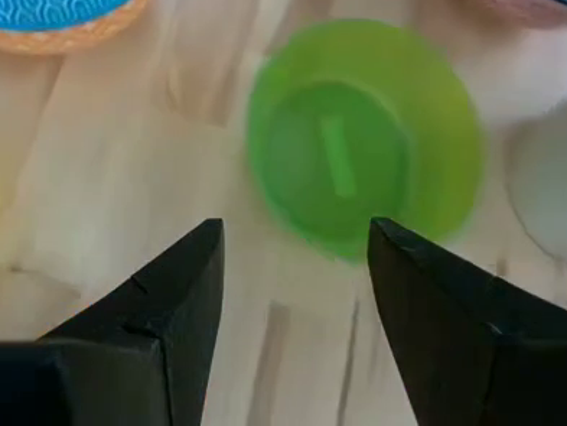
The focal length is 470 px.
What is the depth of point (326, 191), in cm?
25.1
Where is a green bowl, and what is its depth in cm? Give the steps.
Location: (364, 136)
Endpoints: (248, 164), (474, 109)
Apparent size = √((474 − 248)² + (164 − 109)²) = 233 px
Physical size ≈ 12.2 cm
Distance = focal length × physical size ÷ apparent size = 470 × 12.2 ÷ 233 = 24.6 cm
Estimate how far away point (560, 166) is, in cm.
24.4
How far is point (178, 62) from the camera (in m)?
0.25
